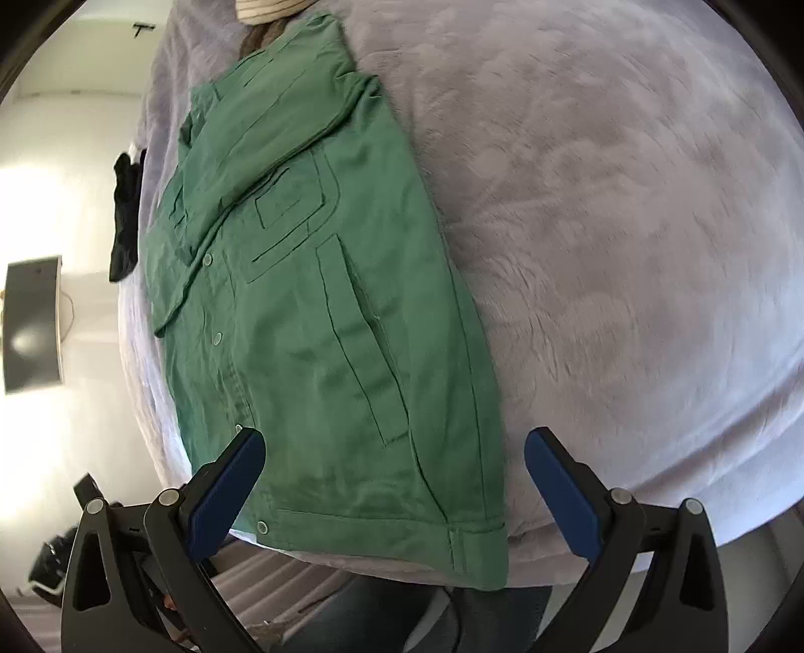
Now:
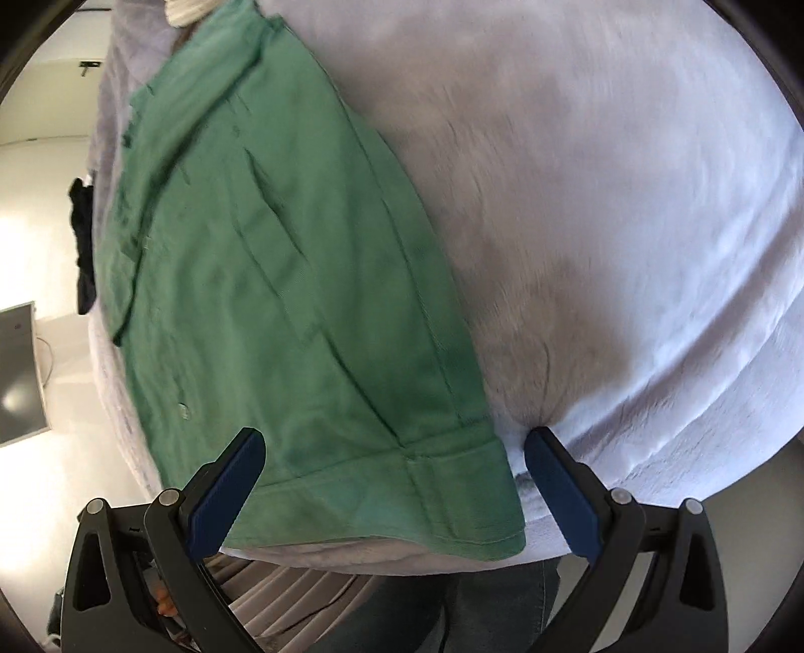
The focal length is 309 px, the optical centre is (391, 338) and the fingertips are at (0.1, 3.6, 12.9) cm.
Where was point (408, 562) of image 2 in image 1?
[416, 574]
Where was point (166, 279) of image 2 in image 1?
[230, 308]
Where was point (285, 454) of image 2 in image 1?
[357, 505]
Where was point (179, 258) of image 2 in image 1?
[248, 297]
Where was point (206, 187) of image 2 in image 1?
[285, 244]
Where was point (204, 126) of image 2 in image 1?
[283, 170]
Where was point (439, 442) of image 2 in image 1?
[470, 525]
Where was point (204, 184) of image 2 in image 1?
[282, 239]
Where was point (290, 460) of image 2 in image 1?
[360, 509]
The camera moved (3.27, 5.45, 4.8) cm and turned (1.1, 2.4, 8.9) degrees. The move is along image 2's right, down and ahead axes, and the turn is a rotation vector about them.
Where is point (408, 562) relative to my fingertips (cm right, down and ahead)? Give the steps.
Match in image 1: (416, 574)
Lens distortion: too large to triangulate
Depth by eye ~ 14.1 cm
Right of the camera ~ 0.9 cm
Down from the camera ~ 12.7 cm
Offset = (right, down, depth) - fingertips = (0.9, 12.7, 14.1) - (0.1, 3.6, 12.9) = (0.8, 9.1, 1.2) cm
Would closing now pinch that exact spot? no
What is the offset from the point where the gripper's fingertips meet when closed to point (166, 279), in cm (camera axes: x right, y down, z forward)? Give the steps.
Match in image 1: (230, 308)
Lens distortion: too large to triangulate
Depth by eye ~ 21.9 cm
Right of the camera ~ -20.2 cm
Down from the camera ~ -5.3 cm
Offset = (right, down, depth) - fingertips = (-20.2, -5.3, 21.9) - (0.1, 3.6, 12.9) = (-20.3, -8.9, 9.0) cm
Would closing now pinch that exact spot? no
